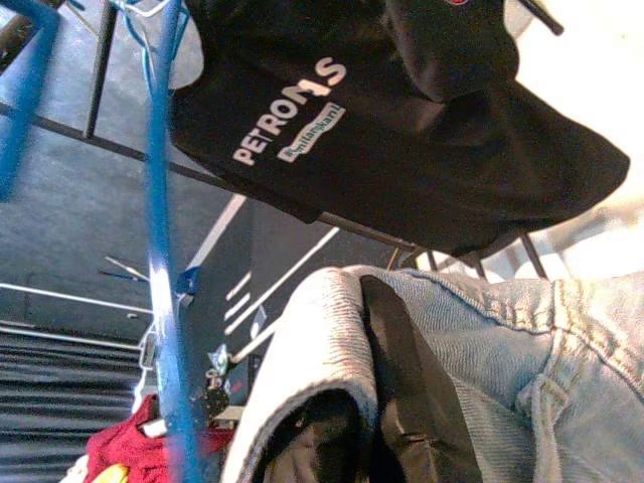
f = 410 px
(1) Taking depth into account, what's the distance between pixel (101,34) and pixel (323,429)?
Solution: 65 cm.
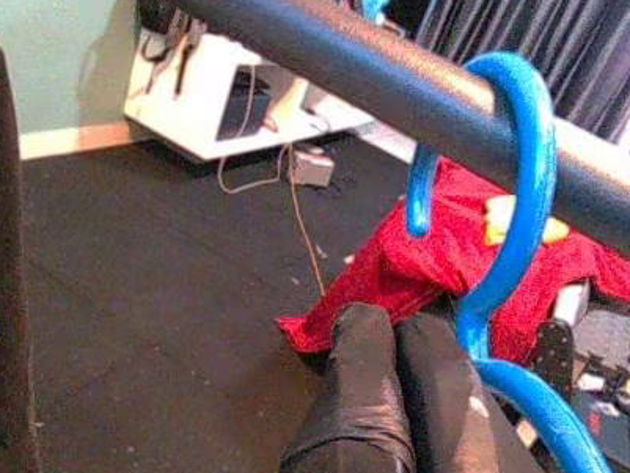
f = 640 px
(2) Taking depth into account, what's the distance between pixel (351,282) and pixel (343,95)?
Solution: 117 cm.
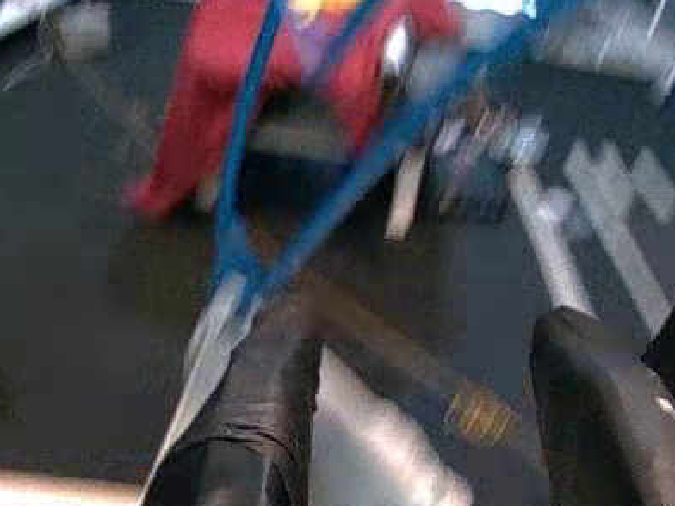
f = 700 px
(3) Taking depth into account, what's the distance between pixel (668,425) and pixel (557,362)?
Solution: 2 cm.
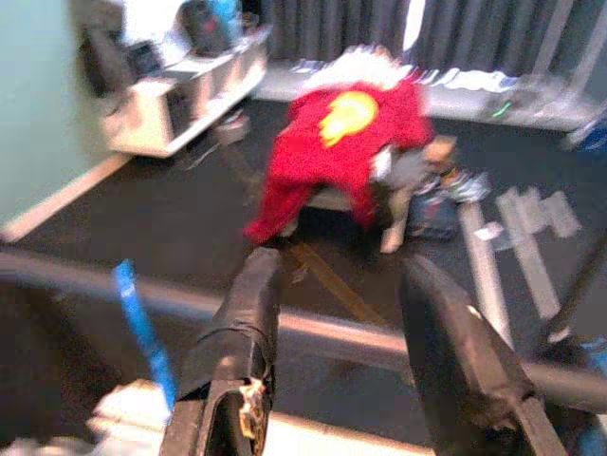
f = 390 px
(4) Taking depth into account, what's the distance between pixel (432,308) and pixel (186,382)?
Solution: 5 cm.
